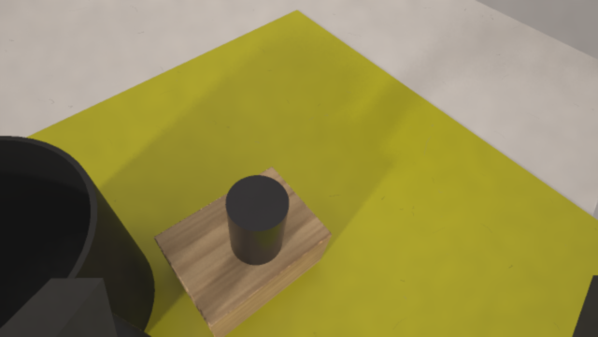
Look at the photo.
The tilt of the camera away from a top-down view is 34 deg.
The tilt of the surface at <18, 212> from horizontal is 90 deg.
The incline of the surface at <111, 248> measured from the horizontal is 90 deg.
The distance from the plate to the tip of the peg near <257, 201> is 37 mm.
